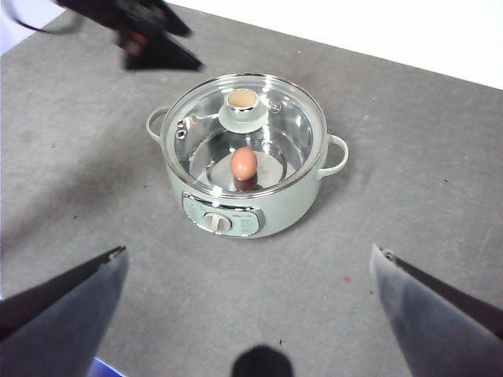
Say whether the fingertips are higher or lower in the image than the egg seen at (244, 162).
lower
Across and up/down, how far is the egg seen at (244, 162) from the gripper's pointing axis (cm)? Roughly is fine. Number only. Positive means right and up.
(-2, -9)
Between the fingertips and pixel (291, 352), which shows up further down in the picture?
pixel (291, 352)
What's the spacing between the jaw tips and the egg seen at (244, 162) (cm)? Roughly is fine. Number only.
41
